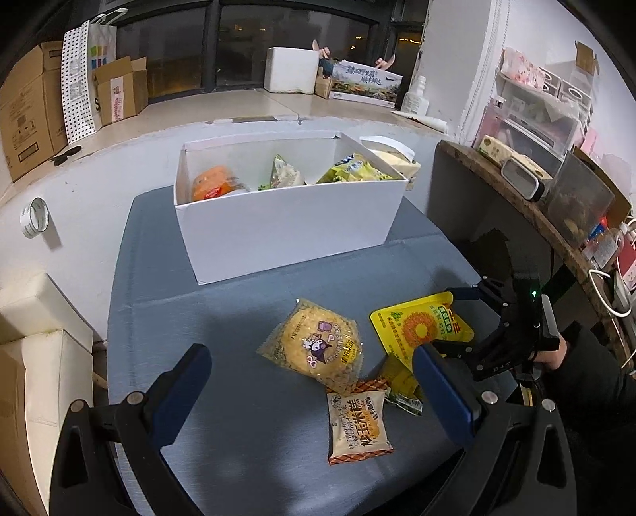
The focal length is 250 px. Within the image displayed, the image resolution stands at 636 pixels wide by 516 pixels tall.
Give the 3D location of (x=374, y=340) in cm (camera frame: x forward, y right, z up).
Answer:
(26.7, 6.9, -7.5)

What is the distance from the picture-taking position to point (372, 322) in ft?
0.918

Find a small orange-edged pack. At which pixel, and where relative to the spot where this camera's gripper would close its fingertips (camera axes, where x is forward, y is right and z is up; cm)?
(358, 427), offset (5.2, 3.9, -10.0)

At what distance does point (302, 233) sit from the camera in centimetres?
28.7

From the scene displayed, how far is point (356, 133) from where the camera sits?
513 millimetres

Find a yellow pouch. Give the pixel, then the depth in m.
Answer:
(421, 328), 0.266 m

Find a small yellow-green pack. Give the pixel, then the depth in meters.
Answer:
(400, 387), 0.203 meters

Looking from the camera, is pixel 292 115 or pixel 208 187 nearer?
pixel 208 187

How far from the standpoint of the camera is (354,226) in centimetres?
31.6

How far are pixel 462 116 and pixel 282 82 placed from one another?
60.7 cm

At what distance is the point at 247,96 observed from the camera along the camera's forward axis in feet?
1.920

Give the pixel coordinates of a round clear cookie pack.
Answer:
(314, 345)

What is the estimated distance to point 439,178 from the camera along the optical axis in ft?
2.416

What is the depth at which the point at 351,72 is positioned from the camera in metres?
0.612

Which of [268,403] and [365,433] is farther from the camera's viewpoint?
[268,403]

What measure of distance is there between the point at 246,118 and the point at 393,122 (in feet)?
1.293

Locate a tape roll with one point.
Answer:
[34, 218]

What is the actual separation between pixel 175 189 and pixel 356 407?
0.273 meters

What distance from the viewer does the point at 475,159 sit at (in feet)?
1.751

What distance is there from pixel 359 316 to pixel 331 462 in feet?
0.554

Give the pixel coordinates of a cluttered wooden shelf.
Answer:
(537, 199)

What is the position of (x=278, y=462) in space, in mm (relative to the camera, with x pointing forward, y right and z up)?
(169, -32, -168)

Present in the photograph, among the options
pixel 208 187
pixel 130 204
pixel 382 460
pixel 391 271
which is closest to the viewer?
pixel 382 460
